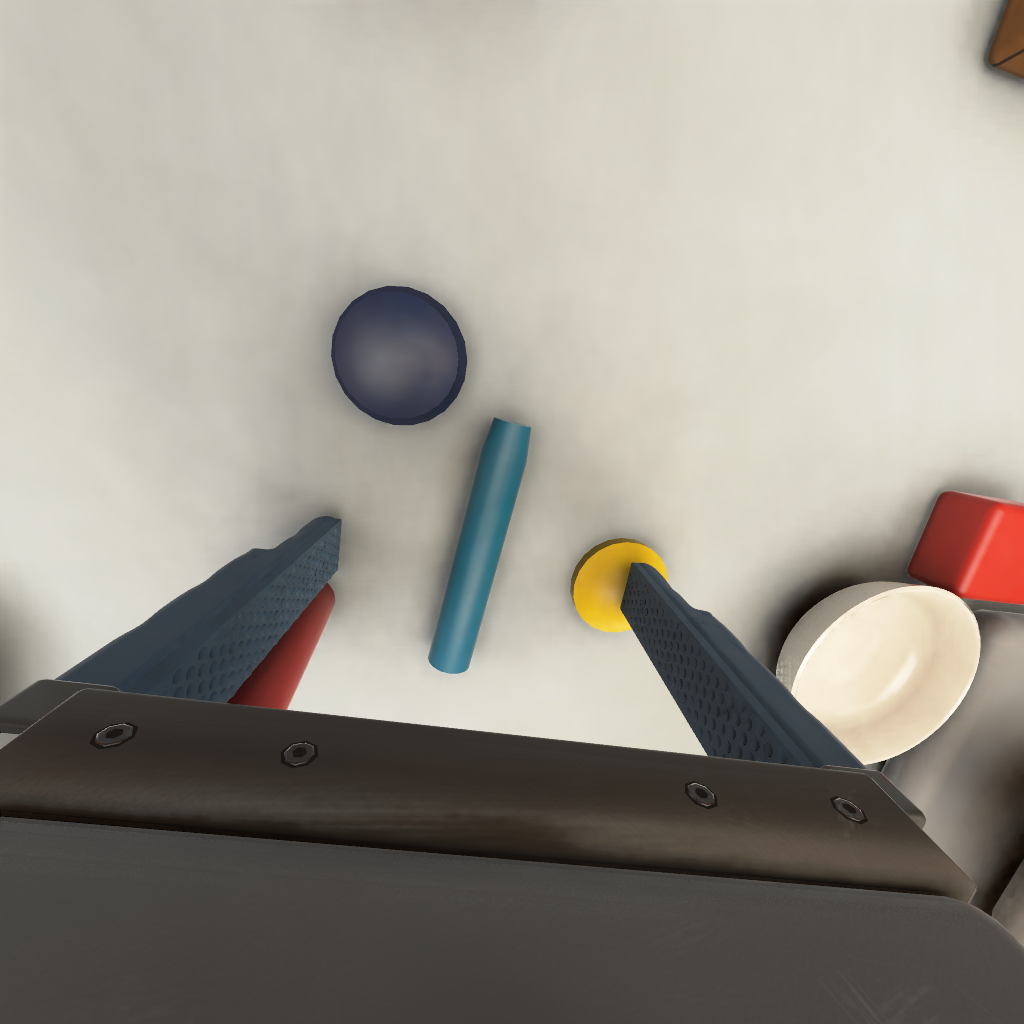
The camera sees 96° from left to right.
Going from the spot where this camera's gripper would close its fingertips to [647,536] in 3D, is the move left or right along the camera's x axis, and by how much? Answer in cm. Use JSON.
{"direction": "right", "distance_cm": 7.7}

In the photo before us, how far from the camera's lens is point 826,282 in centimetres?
20.1

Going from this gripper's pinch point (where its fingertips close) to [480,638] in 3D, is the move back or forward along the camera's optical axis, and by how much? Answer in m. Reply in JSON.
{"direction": "forward", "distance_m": 0.020}

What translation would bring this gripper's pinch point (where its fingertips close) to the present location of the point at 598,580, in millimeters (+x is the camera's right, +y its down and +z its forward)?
(52, 8, 7)

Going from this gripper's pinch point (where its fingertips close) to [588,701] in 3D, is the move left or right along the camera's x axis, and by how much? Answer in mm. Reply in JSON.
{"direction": "right", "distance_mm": 52}

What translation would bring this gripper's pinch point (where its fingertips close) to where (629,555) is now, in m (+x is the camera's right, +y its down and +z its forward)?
(0.066, -0.004, 0.008)

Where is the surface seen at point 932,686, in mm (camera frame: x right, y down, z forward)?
(226, 94, 248)

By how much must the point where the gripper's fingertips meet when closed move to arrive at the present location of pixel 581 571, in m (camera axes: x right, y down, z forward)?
(0.044, 0.004, 0.010)

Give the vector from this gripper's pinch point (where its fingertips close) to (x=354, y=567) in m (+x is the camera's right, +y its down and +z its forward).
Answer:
(-0.059, 0.001, 0.000)

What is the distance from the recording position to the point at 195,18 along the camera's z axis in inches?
5.79

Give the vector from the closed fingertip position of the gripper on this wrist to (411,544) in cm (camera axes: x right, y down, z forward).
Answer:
(-3.4, -0.9, 0.1)

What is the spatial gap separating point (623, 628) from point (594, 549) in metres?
0.04

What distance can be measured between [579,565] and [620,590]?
2.2cm

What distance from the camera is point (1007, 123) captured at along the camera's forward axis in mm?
193

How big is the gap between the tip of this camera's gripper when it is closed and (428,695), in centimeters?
7.9

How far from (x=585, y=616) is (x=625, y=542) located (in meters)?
0.04

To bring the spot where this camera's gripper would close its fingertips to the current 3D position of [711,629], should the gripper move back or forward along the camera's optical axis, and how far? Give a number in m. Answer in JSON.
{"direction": "back", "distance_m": 0.056}

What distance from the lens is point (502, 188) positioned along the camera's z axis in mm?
173

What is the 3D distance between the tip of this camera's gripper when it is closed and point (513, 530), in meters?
0.02

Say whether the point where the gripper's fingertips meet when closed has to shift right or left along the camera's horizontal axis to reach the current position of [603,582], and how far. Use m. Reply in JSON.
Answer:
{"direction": "right", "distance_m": 0.054}
